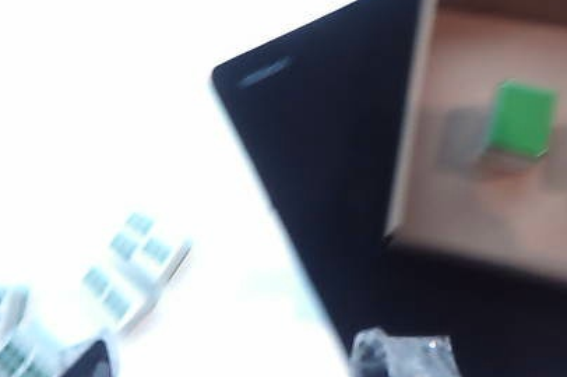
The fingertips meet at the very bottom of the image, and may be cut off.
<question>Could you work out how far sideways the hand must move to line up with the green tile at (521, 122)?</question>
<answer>141 mm to the right</answer>
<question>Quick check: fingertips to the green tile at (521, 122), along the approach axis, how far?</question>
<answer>260 mm</answer>
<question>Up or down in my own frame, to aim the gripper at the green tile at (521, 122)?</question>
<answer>down</answer>
